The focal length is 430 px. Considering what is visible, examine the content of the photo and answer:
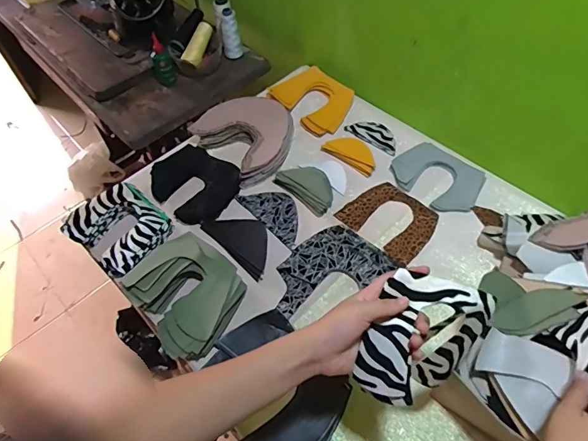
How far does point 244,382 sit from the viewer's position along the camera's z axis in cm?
41.3

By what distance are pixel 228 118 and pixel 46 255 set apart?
3.731ft

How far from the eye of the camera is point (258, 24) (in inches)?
40.43

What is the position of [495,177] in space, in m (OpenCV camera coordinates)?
(0.351, -0.076, 0.760)

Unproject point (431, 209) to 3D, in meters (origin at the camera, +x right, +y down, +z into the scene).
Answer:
(0.234, -0.019, 0.742)

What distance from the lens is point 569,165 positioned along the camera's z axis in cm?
67.6

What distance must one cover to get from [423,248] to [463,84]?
28.1cm

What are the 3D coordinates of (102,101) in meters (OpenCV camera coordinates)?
(-0.435, -0.270, 0.954)

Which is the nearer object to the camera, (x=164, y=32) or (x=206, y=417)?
(x=206, y=417)

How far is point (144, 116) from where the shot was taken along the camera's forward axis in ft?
3.124

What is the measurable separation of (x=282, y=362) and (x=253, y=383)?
0.033m

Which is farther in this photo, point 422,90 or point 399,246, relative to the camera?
point 422,90

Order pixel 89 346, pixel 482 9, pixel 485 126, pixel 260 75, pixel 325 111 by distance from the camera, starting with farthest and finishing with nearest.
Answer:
pixel 89 346, pixel 260 75, pixel 325 111, pixel 485 126, pixel 482 9

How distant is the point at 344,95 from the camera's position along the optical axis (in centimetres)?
89.3

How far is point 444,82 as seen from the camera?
0.741m

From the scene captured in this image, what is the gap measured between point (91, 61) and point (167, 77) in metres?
0.213

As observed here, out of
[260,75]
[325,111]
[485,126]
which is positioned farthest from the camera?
[260,75]

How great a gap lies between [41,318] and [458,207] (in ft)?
4.685

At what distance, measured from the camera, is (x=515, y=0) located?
581 millimetres

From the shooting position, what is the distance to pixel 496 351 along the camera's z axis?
51.3 cm

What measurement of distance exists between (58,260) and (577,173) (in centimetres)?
159.9

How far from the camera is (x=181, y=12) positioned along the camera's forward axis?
45.28 inches

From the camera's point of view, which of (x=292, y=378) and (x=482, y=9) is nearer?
(x=292, y=378)
